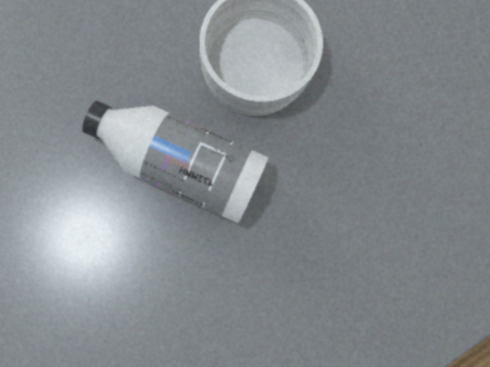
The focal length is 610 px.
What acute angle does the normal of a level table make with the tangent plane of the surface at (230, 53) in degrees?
90

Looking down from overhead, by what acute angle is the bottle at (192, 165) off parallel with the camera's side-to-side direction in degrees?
24

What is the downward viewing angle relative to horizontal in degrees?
80

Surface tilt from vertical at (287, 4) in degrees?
1

